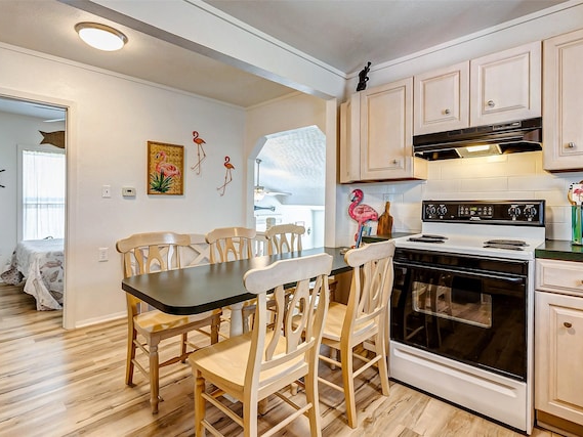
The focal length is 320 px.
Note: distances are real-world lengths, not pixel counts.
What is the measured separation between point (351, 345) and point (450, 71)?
73.6 inches

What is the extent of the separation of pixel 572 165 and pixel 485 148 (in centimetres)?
50

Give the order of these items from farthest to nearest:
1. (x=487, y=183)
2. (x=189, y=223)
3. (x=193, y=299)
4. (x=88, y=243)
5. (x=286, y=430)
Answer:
(x=189, y=223) > (x=88, y=243) > (x=487, y=183) > (x=286, y=430) > (x=193, y=299)

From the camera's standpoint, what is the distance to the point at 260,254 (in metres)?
3.88

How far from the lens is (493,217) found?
7.07ft

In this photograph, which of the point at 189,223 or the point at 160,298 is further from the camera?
the point at 189,223

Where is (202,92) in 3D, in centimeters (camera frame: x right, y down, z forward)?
(-99, -140, 363)

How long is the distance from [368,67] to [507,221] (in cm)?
162

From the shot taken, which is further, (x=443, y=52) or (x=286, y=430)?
(x=443, y=52)

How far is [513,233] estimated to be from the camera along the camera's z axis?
6.80ft

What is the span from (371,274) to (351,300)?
0.62ft

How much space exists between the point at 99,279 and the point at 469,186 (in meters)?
3.34

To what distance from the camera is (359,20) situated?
2133 mm

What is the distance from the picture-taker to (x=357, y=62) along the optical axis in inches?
108

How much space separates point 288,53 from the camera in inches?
97.6

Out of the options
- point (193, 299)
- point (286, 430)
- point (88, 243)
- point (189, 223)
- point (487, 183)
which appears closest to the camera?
point (193, 299)

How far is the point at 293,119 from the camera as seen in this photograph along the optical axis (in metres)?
3.63

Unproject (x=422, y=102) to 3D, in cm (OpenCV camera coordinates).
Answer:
(93, -82, 228)

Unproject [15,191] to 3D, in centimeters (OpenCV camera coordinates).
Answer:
(-410, -40, 490)

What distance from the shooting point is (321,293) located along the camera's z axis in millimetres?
1436

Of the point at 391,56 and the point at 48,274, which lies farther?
the point at 48,274

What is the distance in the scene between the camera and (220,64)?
2.86 meters

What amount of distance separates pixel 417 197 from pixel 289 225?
1.08 metres
